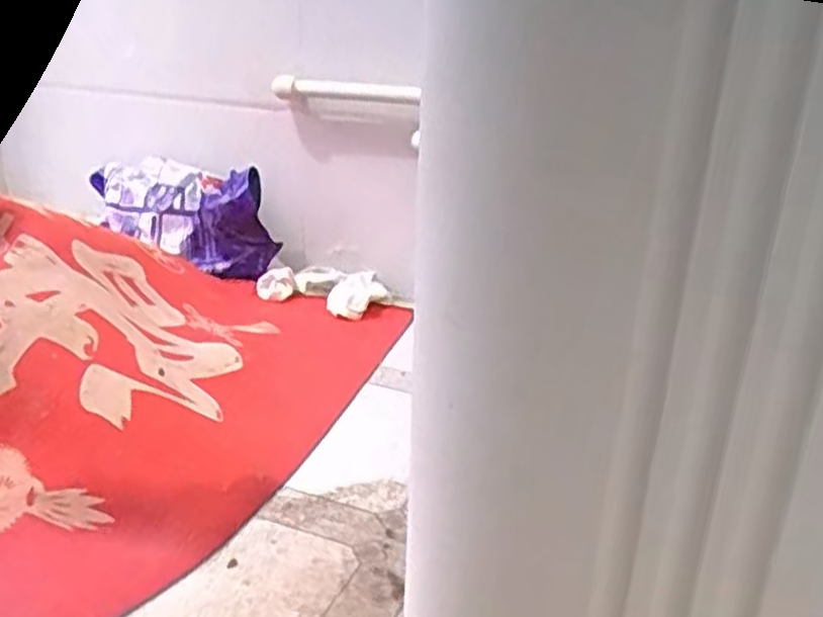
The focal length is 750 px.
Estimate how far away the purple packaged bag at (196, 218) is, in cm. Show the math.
Edge pixels: (104, 226), (281, 243)
Real size: about 31.9 cm
Size in the image = sqrt((281 - 104)^2 + (243 - 226)^2) = 178 px
Distance = focal length * real size / size in the image = 750 * 31.9 / 178 = 134.4 cm
